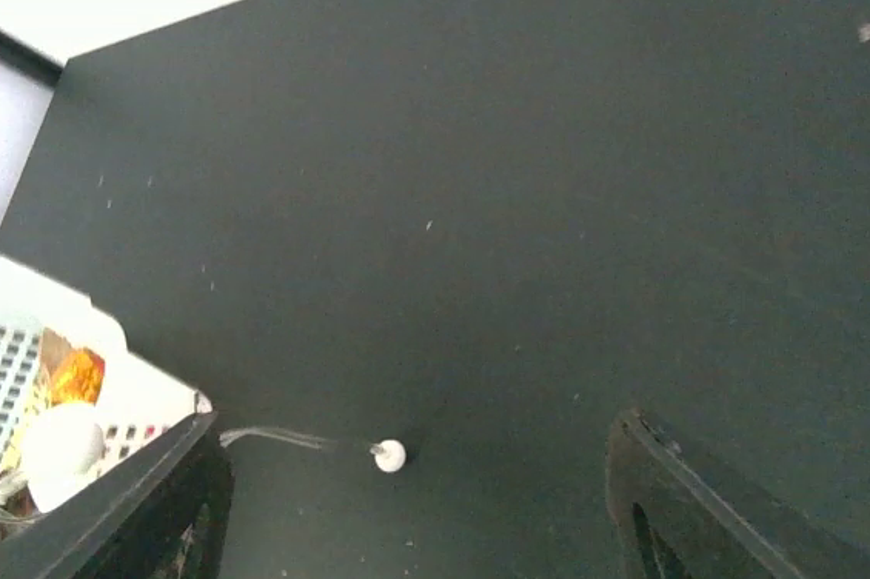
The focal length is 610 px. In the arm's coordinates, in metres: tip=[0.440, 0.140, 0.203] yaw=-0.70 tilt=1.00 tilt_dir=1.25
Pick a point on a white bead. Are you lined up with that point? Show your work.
White bead: at (390, 455)
Where the gripper would land if it went straight down: (658, 488)
Offset right in the picture ≈ -0.130 m
Offset up in the picture ≈ 0.020 m
Picture right, in the arm's axes = (cos(yaw), sin(yaw)) = (cos(-0.70), sin(-0.70)) = (0.765, -0.644)
Picture up, in the arm's axes = (-sin(yaw), cos(yaw)) = (0.644, 0.765)
Move = offset right × picture right + offset up × picture up = -0.130 × (0.765, -0.644) + 0.020 × (0.644, 0.765) = (-0.087, 0.099) m
New position = tip + move = (0.440, 0.140) + (-0.087, 0.099) = (0.353, 0.239) m
Distance to move = √((-0.087)² + 0.099²) = 0.132 m
Lined up (within 0.02 m)? 0.132 ≥ 0.02, so no
